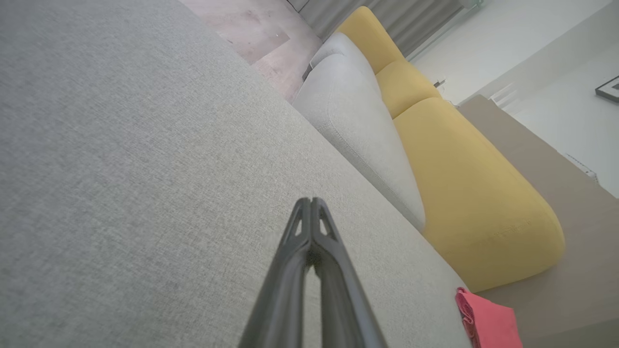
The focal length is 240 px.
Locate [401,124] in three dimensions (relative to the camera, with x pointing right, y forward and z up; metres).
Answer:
(0.601, 1.534, 0.392)

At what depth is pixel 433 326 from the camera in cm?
32.1

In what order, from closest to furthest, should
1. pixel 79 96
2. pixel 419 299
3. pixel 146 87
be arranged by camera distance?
1. pixel 79 96
2. pixel 146 87
3. pixel 419 299

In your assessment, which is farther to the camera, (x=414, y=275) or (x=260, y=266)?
(x=414, y=275)

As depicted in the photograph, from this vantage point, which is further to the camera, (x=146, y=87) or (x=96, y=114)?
(x=146, y=87)

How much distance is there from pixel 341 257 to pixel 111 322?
0.120m

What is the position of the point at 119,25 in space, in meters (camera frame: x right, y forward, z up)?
(-0.177, 0.209, 0.148)

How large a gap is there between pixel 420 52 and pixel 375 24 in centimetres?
98.9

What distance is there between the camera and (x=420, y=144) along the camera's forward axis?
1243 millimetres

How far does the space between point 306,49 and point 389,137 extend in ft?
6.039

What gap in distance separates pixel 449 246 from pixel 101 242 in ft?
2.959

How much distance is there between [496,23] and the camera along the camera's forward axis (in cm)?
212.8

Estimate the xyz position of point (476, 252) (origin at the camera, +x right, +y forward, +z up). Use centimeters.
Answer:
(53.9, 74.9, -22.1)

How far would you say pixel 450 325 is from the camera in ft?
1.219

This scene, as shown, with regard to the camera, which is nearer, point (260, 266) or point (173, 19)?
point (260, 266)

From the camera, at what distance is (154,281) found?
0.423ft

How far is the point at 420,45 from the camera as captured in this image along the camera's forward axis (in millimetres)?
3210

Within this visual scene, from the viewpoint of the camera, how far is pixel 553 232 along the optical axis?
2.221ft

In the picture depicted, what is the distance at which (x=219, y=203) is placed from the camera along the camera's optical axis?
0.595ft

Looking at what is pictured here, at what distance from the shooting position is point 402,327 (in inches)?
10.53

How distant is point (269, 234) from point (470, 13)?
3842 mm

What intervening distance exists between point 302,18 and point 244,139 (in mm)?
3548

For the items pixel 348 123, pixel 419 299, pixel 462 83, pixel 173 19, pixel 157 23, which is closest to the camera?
pixel 157 23
